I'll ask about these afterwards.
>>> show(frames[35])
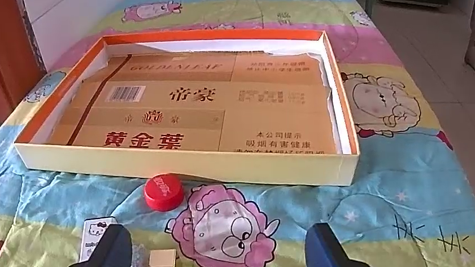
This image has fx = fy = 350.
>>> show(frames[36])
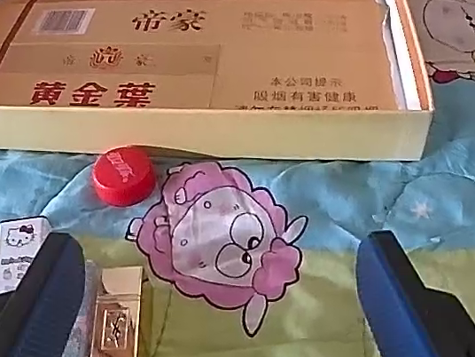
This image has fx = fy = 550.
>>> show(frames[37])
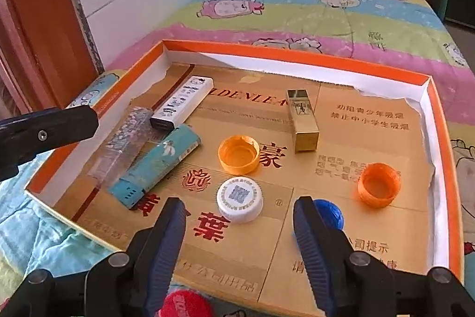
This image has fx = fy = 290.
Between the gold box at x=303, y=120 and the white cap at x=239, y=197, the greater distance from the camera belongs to the gold box.
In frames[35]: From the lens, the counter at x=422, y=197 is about ten inches away.
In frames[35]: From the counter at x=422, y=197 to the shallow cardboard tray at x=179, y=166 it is eight inches.
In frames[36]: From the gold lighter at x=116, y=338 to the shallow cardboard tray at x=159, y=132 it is four inches.
